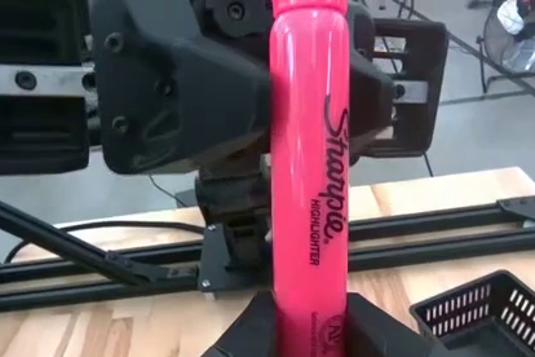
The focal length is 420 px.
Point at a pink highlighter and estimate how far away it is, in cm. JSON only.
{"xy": [309, 34], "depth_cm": 8.1}
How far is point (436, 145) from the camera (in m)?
2.391
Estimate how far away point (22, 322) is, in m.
0.507
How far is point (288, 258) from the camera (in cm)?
9.1
